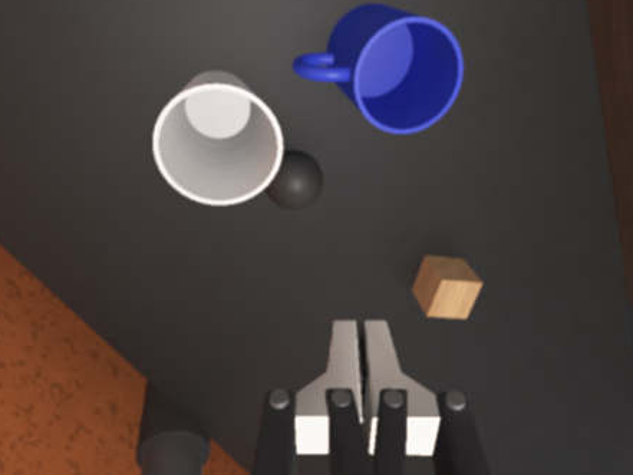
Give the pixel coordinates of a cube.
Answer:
(445, 287)

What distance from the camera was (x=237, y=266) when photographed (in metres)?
0.505

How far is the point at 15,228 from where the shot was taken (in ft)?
1.446

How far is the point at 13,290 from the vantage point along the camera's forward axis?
0.651 m

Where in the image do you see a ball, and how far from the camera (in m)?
[296,181], 0.410 m

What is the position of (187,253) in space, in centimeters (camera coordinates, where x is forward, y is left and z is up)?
(48.6, 13.0, -1.6)

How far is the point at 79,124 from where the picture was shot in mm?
405

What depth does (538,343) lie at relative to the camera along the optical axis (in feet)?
2.164

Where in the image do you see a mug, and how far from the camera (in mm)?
[392, 68], 424 mm

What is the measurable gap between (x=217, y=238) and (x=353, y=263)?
15.1cm

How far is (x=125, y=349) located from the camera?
1.748 ft

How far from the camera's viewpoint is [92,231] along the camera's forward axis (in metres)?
0.456

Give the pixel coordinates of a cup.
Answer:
(217,141)

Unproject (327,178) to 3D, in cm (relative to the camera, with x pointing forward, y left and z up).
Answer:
(47.2, -1.1, 5.8)

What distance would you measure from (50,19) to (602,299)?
27.13 inches

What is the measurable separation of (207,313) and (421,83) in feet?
1.060

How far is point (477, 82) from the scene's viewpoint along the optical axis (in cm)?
45.0

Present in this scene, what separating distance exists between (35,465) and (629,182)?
1183 mm
